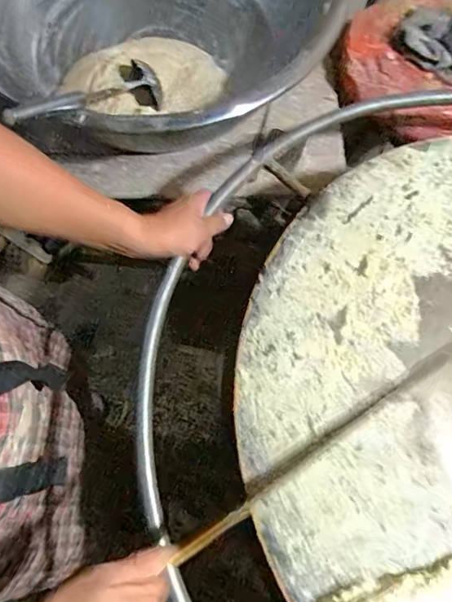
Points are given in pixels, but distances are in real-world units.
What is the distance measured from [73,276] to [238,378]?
0.992m

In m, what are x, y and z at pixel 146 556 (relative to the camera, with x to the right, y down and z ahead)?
(-0.063, 0.199, 0.375)

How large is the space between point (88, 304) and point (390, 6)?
3.331ft

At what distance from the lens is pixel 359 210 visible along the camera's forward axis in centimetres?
53.7

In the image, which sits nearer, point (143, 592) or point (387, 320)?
point (143, 592)

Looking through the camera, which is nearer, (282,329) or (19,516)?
(282,329)

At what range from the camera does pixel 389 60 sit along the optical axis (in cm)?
79.3

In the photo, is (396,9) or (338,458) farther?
(396,9)

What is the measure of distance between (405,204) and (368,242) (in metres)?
0.066

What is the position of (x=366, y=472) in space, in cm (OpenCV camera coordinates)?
(12.8, 15.7, 45.2)

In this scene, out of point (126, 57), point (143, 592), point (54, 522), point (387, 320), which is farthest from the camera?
point (126, 57)

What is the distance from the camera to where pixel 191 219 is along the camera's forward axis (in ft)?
1.715

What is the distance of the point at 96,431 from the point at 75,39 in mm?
912

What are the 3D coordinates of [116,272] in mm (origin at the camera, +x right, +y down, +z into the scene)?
(-323, -85, 1363)

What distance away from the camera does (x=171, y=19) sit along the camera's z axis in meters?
0.902

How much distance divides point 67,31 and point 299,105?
47.4 cm

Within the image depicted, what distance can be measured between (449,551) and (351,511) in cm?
8.5

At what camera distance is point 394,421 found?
1.535ft

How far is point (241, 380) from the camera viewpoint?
1.547 ft

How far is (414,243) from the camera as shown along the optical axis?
529mm

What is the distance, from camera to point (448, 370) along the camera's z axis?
48.7cm

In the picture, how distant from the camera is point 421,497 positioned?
0.450m

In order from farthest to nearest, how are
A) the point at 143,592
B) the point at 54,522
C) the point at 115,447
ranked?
the point at 115,447, the point at 54,522, the point at 143,592
